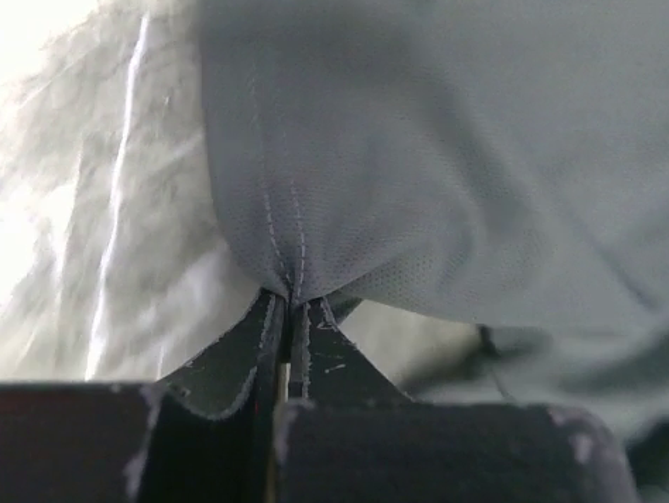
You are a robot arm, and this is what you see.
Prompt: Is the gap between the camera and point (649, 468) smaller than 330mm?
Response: Yes

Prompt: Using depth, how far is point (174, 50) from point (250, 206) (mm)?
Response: About 46mm

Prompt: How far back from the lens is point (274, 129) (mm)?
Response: About 154mm

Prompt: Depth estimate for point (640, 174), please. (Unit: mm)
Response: About 197mm

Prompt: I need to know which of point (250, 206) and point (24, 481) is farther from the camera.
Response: Point (250, 206)

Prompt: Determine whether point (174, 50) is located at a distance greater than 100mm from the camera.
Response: Yes

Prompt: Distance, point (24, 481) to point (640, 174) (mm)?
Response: About 213mm

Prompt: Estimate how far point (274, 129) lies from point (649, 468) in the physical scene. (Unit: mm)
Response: About 208mm

